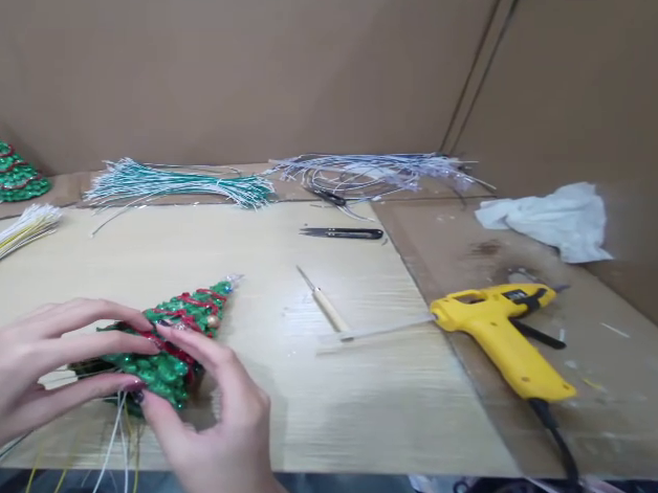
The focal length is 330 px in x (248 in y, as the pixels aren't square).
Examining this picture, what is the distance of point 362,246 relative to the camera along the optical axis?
0.442m

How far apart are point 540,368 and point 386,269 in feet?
0.534

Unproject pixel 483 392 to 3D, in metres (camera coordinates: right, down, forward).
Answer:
(0.112, 0.148, 0.302)

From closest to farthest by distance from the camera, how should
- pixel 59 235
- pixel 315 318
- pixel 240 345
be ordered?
pixel 240 345
pixel 315 318
pixel 59 235

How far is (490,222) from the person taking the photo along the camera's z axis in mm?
490

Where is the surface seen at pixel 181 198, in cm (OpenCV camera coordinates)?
(-23.9, -10.5, 49.8)

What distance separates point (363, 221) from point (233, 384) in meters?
0.351

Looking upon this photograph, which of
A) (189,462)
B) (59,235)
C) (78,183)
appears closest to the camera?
(189,462)

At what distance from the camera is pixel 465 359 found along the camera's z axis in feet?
1.063

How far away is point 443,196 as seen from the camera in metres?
0.554

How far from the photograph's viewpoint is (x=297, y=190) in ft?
1.773

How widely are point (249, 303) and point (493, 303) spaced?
8.52 inches

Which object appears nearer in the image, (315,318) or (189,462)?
(189,462)

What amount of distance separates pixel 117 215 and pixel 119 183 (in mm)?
107

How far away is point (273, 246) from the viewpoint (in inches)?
16.69

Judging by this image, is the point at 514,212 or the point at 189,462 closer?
the point at 189,462

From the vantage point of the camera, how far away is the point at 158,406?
0.595 ft

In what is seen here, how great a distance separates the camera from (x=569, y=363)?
331mm

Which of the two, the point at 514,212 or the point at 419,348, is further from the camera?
the point at 514,212

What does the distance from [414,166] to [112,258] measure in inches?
20.84

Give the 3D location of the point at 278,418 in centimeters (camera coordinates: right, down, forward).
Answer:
(-3.9, 17.7, 25.8)

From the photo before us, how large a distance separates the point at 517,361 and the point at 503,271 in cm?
14.9

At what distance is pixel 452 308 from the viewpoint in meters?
0.330
